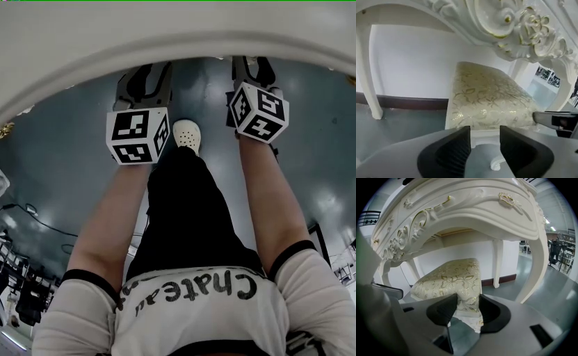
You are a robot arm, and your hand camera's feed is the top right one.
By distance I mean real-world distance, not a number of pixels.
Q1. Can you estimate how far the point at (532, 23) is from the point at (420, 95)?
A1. The distance is about 66.7cm.

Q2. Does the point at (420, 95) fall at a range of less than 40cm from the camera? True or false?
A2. false

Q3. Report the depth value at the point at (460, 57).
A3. The camera is 53.1cm from the point at (460, 57).

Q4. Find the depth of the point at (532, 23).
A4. Its depth is about 8.9cm.

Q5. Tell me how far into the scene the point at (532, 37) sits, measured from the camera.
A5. I'd estimate 9.6cm.

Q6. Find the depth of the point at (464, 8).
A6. Roughly 8.6cm from the viewpoint.

